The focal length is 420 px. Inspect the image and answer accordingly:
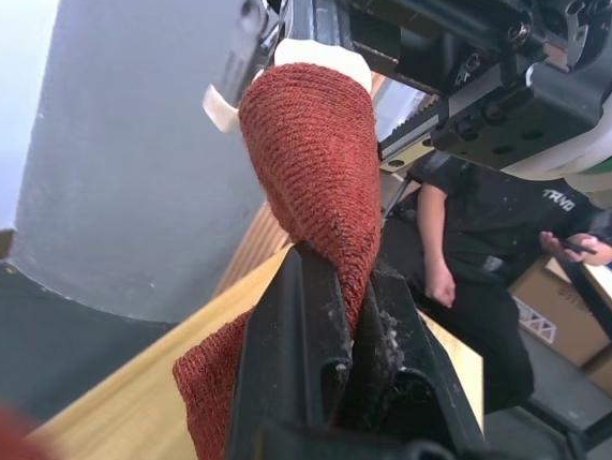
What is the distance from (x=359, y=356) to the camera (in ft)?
0.220

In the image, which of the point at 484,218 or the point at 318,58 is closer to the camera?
the point at 318,58

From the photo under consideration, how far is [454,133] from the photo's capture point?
0.122 meters

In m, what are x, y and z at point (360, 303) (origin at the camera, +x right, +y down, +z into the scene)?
(0.009, 0.012, 0.071)

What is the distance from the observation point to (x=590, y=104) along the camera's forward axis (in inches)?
4.11

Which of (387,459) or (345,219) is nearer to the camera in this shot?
(387,459)

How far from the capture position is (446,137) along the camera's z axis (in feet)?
0.410

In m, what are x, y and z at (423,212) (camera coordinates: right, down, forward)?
(0.290, -0.042, 1.058)

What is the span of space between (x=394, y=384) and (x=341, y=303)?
1.4cm

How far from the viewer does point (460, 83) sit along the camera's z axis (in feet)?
0.381

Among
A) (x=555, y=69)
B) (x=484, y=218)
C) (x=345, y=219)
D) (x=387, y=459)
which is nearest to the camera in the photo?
(x=387, y=459)

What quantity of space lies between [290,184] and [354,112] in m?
0.019

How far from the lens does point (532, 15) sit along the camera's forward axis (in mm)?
97

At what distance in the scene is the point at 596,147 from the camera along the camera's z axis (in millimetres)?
116

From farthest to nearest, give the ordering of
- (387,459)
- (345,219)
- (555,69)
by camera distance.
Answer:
(555,69)
(345,219)
(387,459)

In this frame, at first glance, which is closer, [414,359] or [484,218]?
[414,359]

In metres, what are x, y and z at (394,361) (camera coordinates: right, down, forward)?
(0.013, 0.019, 0.060)

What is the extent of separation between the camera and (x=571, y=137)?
0.113 metres

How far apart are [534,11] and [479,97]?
2.1 cm

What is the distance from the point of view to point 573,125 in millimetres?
106

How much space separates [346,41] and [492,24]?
1.33 inches

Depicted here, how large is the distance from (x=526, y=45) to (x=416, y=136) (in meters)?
0.041
